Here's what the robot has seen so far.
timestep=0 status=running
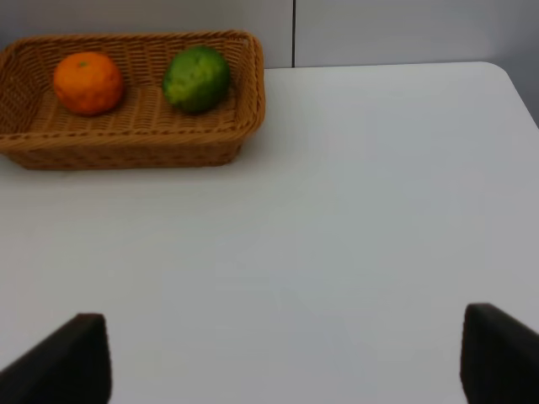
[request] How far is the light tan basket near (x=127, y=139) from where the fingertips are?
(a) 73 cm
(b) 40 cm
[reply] (b)
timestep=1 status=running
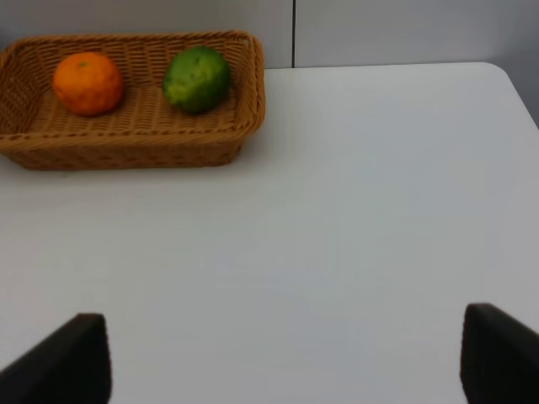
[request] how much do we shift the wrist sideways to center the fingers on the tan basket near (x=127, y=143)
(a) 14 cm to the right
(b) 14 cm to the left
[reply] (b)
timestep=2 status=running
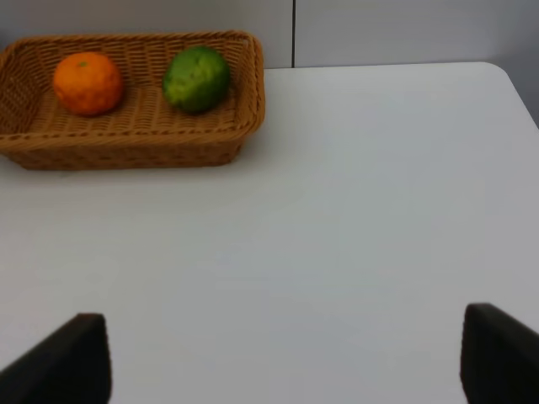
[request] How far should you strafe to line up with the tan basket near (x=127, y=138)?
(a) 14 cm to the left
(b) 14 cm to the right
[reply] (a)
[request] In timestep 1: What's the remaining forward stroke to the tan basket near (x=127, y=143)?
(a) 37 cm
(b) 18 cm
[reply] (a)
